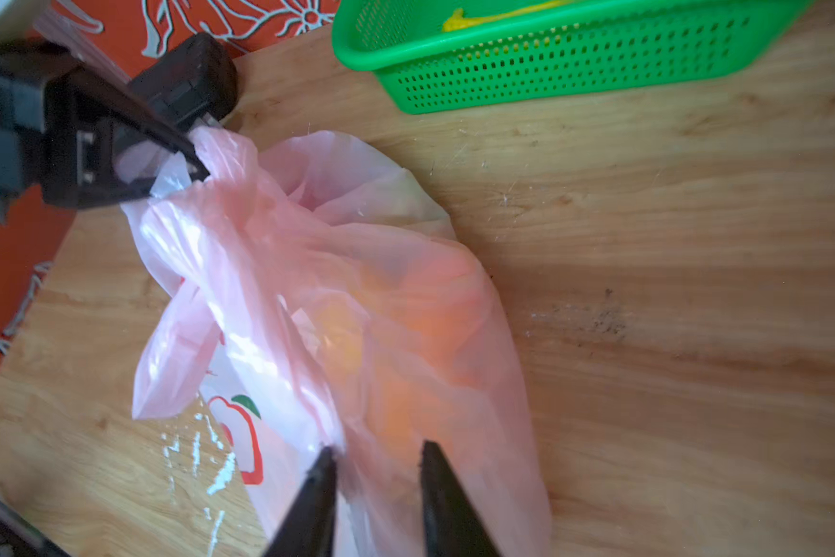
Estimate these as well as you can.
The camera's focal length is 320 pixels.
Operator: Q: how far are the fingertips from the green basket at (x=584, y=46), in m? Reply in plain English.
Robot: Measured from the fingertips, the green basket at (x=584, y=46) is 0.299 metres away.
